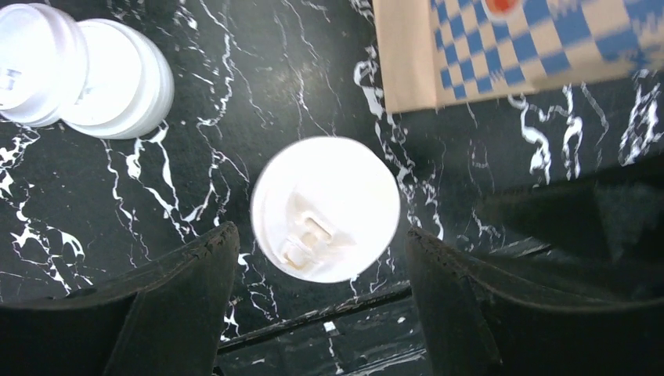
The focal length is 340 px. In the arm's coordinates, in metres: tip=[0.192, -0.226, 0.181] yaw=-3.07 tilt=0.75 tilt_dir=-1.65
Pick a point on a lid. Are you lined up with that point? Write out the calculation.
Lid: at (326, 203)
Spot straight below the gripper: (309, 208)
Offset right in the picture ≈ 0.010 m
Offset up in the picture ≈ 0.002 m
Picture right, in the arm's axes = (cos(yaw), sin(yaw)) = (cos(-3.07), sin(-3.07)) = (-0.997, -0.072)
Picture up, in the arm's axes = (-sin(yaw), cos(yaw)) = (0.072, -0.997)
Move = offset right × picture right + offset up × picture up = 0.010 × (-0.997, -0.072) + 0.002 × (0.072, -0.997) = (-0.010, -0.003) m
Goal = tip + move = (0.192, -0.226) + (-0.010, -0.003) = (0.182, -0.229) m
Distance to move = √((-0.010)² + (-0.003)²) = 0.010 m
Lined up (within 0.02 m)? 0.010 < 0.02, so yes
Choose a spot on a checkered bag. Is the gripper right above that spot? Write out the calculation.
Checkered bag: at (510, 46)
Spot straight below the gripper: (309, 208)
Offset right in the picture ≈ 0.083 m
Offset up in the picture ≈ 0.079 m
Picture right, in the arm's axes = (cos(yaw), sin(yaw)) = (cos(-3.07), sin(-3.07)) = (-0.997, -0.072)
Picture up, in the arm's axes = (-sin(yaw), cos(yaw)) = (0.072, -0.997)
Move = offset right × picture right + offset up × picture up = 0.083 × (-0.997, -0.072) + 0.079 × (0.072, -0.997) = (-0.077, -0.085) m
Goal = tip + move = (0.192, -0.226) + (-0.077, -0.085) = (0.115, -0.311) m
Distance to move = √((-0.077)² + (-0.085)²) = 0.115 m
Lined up (within 0.02 m)? 0.115 ≥ 0.02, so no
